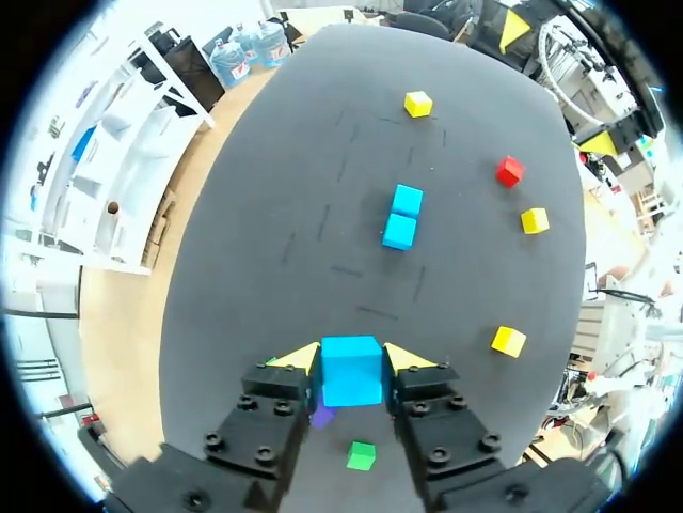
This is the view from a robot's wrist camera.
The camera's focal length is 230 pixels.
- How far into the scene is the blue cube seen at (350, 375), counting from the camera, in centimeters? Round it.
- 10 centimeters.
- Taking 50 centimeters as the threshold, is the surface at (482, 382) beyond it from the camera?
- No.
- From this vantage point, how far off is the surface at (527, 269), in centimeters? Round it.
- 25 centimeters.
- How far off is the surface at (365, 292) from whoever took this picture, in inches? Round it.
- 10 inches.
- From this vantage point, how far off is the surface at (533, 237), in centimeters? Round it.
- 26 centimeters.
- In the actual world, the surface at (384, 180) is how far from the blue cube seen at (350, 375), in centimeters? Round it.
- 24 centimeters.
